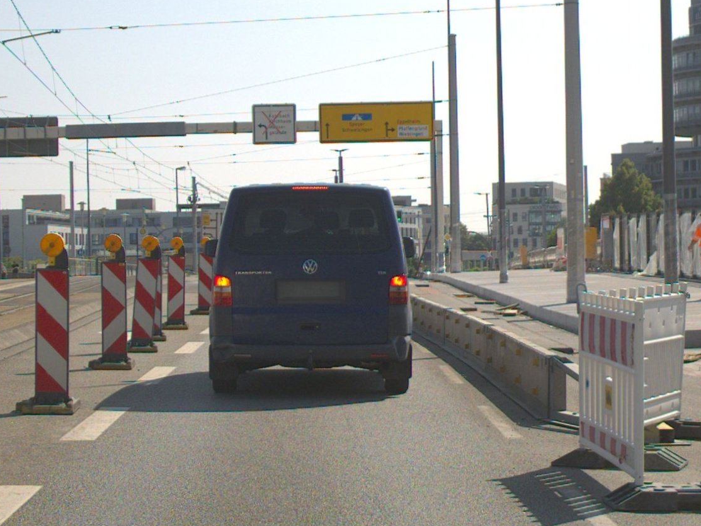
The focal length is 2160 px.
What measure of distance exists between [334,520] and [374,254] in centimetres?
785

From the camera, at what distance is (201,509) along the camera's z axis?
38.8 ft

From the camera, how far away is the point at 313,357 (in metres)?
19.0

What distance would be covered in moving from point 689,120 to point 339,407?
14021 millimetres

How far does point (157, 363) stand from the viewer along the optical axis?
25.0 m

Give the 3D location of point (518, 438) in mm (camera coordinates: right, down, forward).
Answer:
(1240, 1293, 16004)

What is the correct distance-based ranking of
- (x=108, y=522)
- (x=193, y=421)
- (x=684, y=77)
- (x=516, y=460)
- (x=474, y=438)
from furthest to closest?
(x=684, y=77) > (x=193, y=421) > (x=474, y=438) > (x=516, y=460) > (x=108, y=522)

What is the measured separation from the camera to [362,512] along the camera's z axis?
38.4ft

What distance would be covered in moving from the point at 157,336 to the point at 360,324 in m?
9.19

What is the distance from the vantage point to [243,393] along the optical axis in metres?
19.6

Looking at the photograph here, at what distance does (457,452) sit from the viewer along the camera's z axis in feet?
49.2

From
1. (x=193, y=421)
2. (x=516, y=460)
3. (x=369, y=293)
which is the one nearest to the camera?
(x=516, y=460)

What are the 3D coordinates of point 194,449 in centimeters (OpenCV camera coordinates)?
(-108, 129, 1504)

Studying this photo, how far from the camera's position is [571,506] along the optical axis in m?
12.0

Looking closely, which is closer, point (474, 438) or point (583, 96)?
point (474, 438)

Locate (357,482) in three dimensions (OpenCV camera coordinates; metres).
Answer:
(0.04, 1.32, 13.08)

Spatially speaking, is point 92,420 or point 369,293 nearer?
point 92,420

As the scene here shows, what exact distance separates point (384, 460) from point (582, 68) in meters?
28.9

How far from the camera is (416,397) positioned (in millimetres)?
19759

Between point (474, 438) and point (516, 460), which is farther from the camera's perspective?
point (474, 438)

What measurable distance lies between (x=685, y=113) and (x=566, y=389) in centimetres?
1487

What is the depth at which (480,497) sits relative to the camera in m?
12.3

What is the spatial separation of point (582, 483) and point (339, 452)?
2.23 metres
